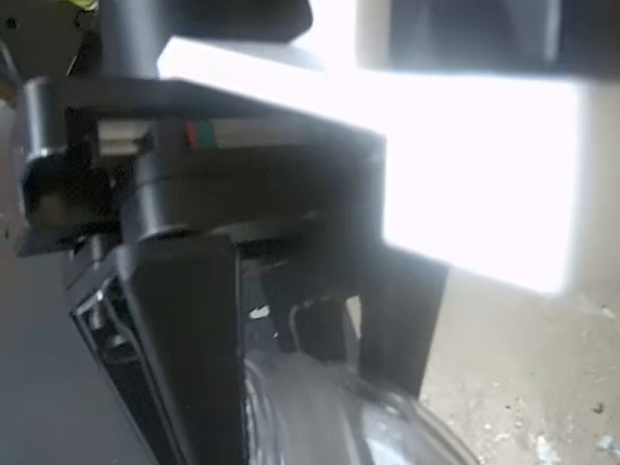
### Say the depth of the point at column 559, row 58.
Roughly 5.9cm

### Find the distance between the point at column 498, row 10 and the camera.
Roughly 6.4cm

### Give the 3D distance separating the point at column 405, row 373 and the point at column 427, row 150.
Roughly 8.2cm

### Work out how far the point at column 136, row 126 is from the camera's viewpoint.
Roughly 11.6cm

